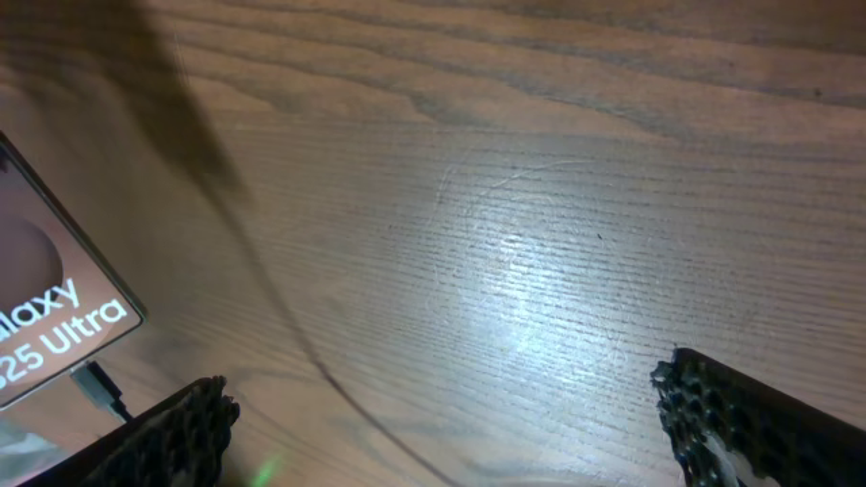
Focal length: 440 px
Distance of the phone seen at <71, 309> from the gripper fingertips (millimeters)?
I'd put it at 206 millimeters.
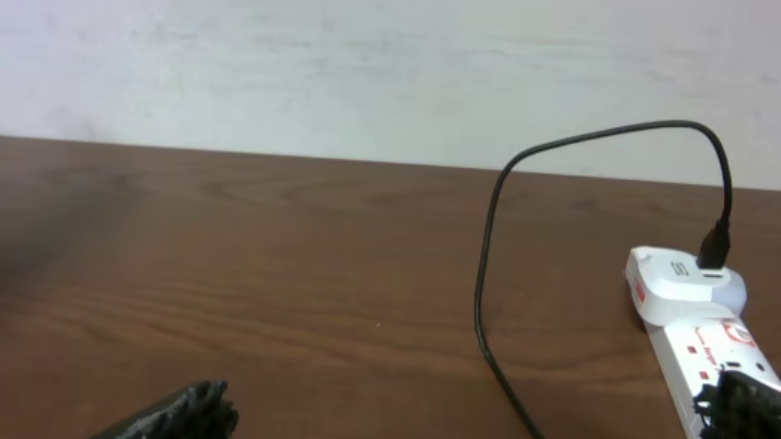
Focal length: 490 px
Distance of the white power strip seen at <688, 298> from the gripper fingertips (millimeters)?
I'd put it at 272 millimeters.
